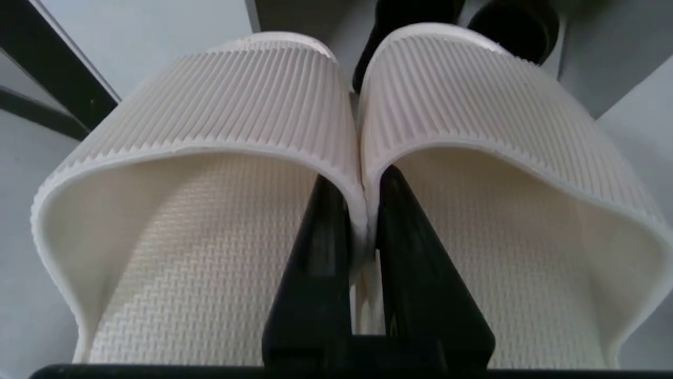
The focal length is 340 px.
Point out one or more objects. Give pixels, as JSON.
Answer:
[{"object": "white slippers", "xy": [210, 147]}]

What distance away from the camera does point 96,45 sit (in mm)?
363

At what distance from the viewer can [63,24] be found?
353 mm

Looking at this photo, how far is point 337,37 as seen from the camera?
1.548 feet

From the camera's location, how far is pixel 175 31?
0.302 metres

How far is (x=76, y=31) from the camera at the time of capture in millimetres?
354
